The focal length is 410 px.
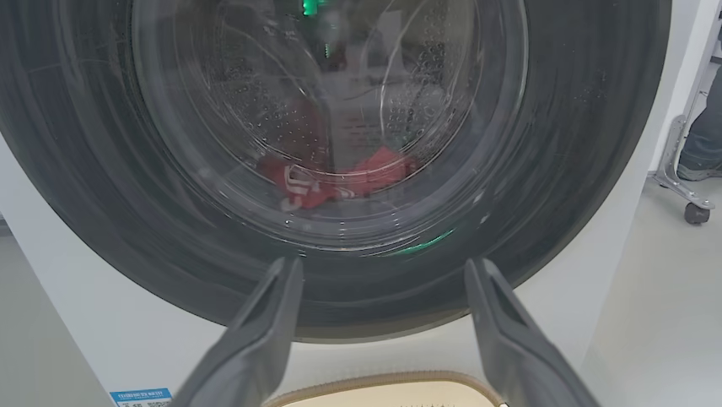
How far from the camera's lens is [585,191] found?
0.330 metres

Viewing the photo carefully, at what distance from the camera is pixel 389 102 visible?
390mm

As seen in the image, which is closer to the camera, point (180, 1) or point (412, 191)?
point (180, 1)

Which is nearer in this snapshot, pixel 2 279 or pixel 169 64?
pixel 169 64

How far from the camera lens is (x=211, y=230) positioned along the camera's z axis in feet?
1.167

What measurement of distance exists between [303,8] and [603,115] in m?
0.252

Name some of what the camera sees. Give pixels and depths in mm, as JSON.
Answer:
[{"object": "wheeled metal stand", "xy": [681, 189], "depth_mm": 1007}]

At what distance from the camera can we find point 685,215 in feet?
3.259

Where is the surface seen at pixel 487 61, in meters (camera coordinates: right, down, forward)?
(0.106, -0.119, 0.346)

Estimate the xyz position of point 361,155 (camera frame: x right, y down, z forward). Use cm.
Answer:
(0.0, -4.6, 41.5)

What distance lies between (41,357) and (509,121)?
0.834 m

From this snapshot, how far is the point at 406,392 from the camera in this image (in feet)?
1.478

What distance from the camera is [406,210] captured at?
39.4 centimetres

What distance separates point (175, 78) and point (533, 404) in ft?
1.147

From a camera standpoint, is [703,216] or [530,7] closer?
[530,7]

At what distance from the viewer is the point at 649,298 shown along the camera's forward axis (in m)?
0.749

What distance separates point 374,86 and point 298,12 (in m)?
0.088

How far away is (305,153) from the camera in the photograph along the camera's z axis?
0.410 meters
